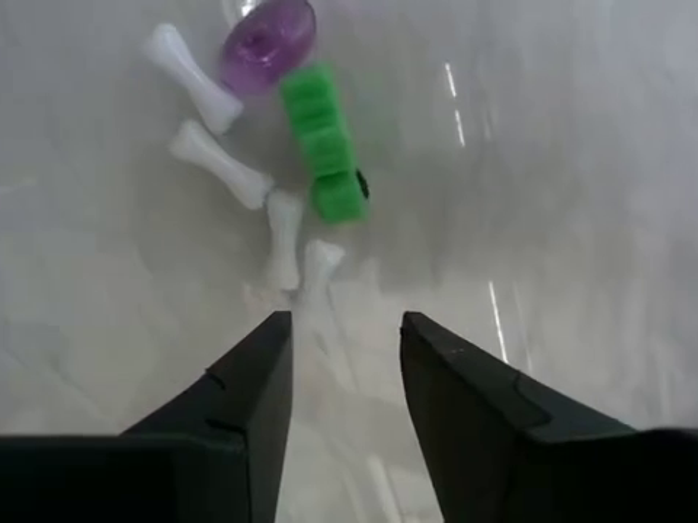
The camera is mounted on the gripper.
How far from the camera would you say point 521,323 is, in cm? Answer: 12.8
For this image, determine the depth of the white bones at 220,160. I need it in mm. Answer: 108
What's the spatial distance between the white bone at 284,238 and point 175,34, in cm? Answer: 5.2
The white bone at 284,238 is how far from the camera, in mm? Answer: 116
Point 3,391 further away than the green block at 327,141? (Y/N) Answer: Y
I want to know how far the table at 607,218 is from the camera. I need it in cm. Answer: 11.9
